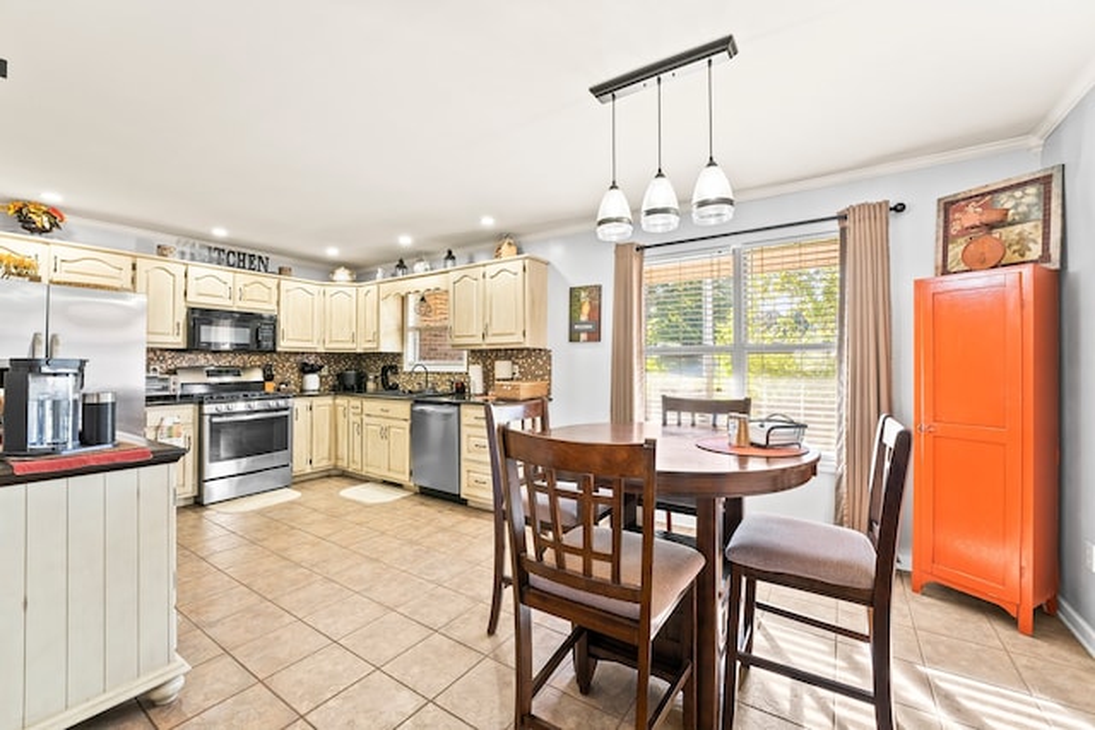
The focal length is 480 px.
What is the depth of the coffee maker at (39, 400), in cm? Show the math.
Edges: (43, 358), (43, 454)
Actual size ≈ 31.5 cm
Size in pixels = 454 - 358 = 96 px
Distance = focal length · actual size / size in pixels = 480 · 31.5 / 96 = 157.5 cm
